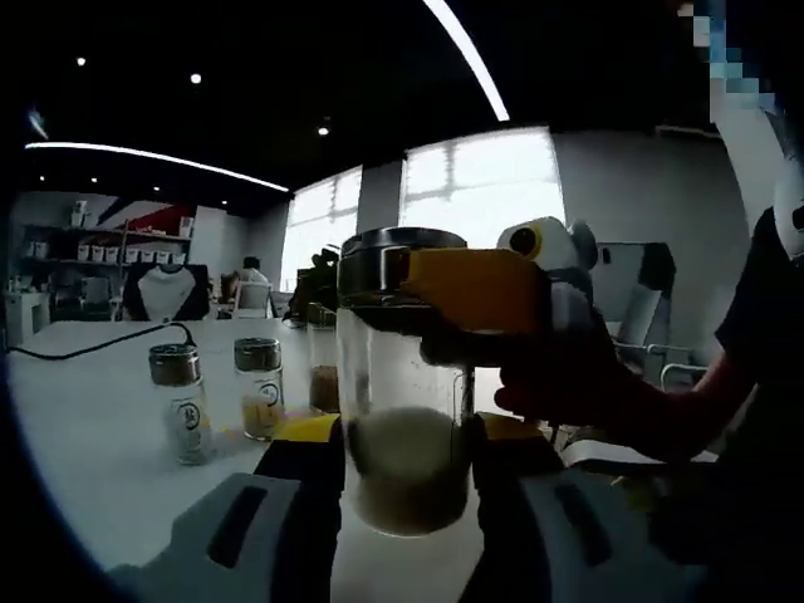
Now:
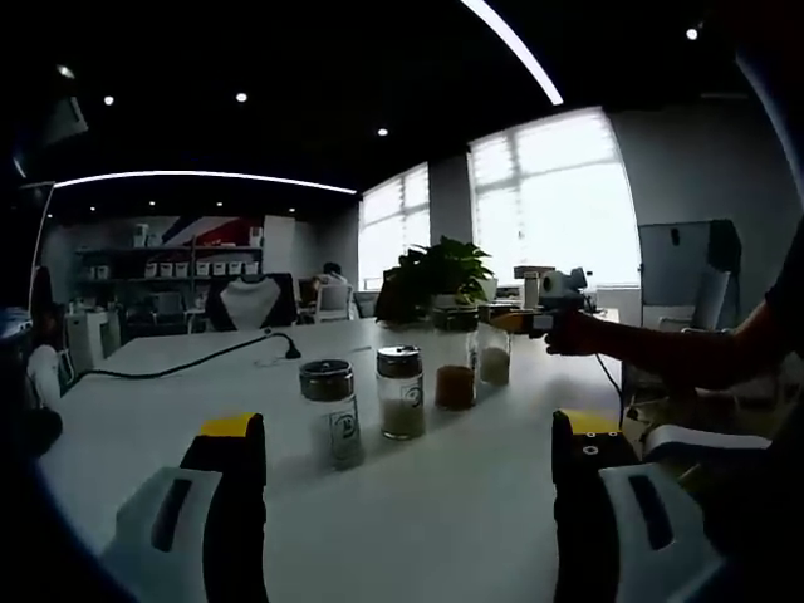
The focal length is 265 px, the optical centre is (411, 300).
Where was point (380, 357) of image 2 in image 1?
[236, 347]
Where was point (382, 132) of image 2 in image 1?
[323, 131]
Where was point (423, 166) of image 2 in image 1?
[358, 170]
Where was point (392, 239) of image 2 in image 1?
[318, 241]
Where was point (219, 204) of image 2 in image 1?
[156, 188]
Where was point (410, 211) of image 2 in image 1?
[338, 214]
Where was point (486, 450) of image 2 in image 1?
hidden
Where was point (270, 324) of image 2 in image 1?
[182, 317]
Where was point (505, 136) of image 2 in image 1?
[445, 147]
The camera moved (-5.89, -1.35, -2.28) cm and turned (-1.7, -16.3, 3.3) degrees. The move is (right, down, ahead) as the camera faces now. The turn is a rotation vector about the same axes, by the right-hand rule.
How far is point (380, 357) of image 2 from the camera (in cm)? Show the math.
Same point in image 1: (236, 347)
Lens distortion: too large to triangulate
Estimated depth ≈ 24.6 cm
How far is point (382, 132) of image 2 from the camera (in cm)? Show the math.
Same point in image 1: (323, 131)
Lens distortion: too large to triangulate
Estimated depth ≈ 238.6 cm
